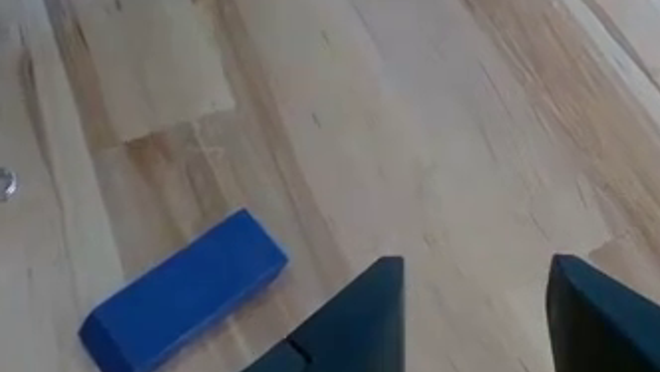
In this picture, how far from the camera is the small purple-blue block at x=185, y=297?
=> around 0.158 metres
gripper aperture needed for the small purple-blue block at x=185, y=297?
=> around 0.020 metres
